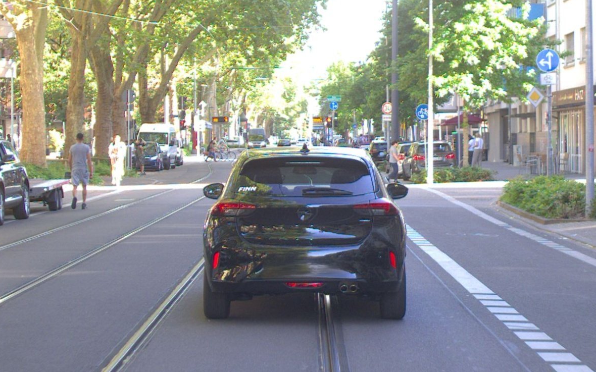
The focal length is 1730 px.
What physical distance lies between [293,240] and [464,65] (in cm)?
5025

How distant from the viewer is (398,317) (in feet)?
45.7

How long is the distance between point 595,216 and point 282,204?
21412mm

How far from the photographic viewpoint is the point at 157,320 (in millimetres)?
14615

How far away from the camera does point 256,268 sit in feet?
44.7

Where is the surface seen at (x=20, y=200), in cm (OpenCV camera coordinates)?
(-529, 26, 3308)

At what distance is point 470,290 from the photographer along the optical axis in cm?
1787

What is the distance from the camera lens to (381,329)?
13832 millimetres

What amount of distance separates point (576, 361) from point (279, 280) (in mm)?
2455

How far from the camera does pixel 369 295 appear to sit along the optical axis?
14.0m

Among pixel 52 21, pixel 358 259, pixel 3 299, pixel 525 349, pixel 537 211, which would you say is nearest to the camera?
pixel 525 349

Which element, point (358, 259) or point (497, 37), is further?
point (497, 37)

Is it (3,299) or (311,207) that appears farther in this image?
(3,299)

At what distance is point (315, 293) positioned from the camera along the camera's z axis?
44.6 feet

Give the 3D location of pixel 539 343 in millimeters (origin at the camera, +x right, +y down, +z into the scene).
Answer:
(1851, 1201, 13289)

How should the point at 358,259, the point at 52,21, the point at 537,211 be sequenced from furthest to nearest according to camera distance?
the point at 52,21 → the point at 537,211 → the point at 358,259

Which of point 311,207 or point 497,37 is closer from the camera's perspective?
point 311,207

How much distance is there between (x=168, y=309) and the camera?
15696mm

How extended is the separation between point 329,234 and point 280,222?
399mm

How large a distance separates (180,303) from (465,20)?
4856 centimetres

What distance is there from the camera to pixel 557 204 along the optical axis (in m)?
35.6

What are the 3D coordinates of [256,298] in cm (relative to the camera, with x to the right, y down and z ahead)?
(-32, 87, 1361)

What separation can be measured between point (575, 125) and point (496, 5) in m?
11.8
